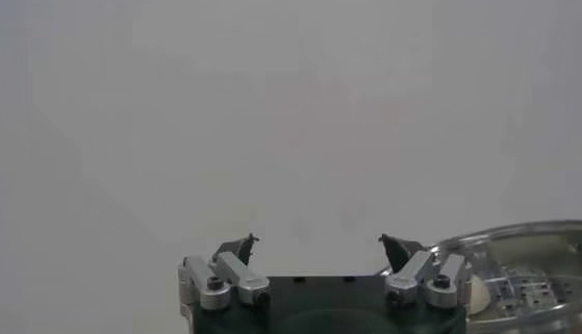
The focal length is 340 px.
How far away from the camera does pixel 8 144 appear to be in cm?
63.6

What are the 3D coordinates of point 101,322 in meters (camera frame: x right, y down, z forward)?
(-0.353, 0.289, 0.645)

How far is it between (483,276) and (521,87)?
0.418m

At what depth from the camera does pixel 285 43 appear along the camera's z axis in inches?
26.05

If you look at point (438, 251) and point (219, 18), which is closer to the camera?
point (438, 251)

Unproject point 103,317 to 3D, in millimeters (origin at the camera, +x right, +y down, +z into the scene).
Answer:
(-349, 281, 646)

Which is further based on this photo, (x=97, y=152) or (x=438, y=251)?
(x=97, y=152)

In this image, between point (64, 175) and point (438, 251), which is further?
point (64, 175)

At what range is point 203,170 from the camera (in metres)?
0.653

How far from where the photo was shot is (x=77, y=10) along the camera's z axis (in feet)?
2.109

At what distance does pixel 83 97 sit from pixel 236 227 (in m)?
0.374

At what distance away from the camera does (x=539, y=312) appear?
256 mm

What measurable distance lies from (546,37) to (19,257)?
111.8cm

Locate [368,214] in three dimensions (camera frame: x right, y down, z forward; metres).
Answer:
(0.150, 0.093, 0.664)

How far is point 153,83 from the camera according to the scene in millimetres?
649

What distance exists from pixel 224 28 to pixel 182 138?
0.225 meters

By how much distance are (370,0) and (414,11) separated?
9.4 cm

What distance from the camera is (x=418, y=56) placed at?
0.675 meters

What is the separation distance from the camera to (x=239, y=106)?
656mm

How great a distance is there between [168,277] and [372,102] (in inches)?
20.25

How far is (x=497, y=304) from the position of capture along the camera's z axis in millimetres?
437
